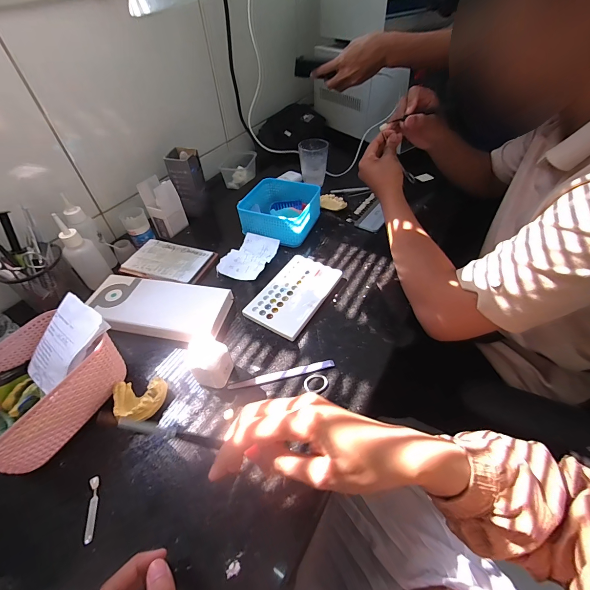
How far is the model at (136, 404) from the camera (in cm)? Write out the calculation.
Opposite edges: (112, 398), (166, 398)
Physical size ~ 6.4 cm
Size in pixels = 166 - 112 = 54 px
Focal length ~ 300 px
Depth = focal length * physical size / size in pixels = 300 * 6.4 / 54 = 35.6 cm
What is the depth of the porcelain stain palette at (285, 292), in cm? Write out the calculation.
Opposite edges: (317, 261), (266, 328)
Physical size ~ 13.5 cm
Size in pixels = sqrt((317 - 266)**2 + (328 - 261)**2) = 84 px
Depth = focal length * physical size / size in pixels = 300 * 13.5 / 84 = 48.2 cm
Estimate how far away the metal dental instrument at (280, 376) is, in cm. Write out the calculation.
Opposite edges: (227, 388), (334, 363)
Physical size ~ 14.3 cm
Size in pixels = sqrt((334 - 227)**2 + (388 - 363)**2) = 110 px
Depth = focal length * physical size / size in pixels = 300 * 14.3 / 110 = 39.0 cm
